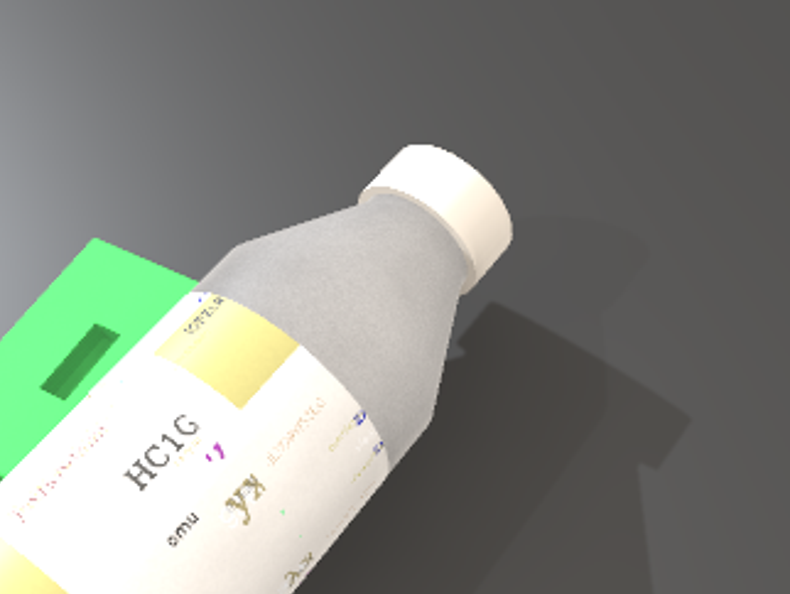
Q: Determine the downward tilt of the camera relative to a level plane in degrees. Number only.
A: 51
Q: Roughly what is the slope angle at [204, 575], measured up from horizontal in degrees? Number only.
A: 56
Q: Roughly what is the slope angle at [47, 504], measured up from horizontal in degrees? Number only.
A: 7
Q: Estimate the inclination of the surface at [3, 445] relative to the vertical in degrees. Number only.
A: 90
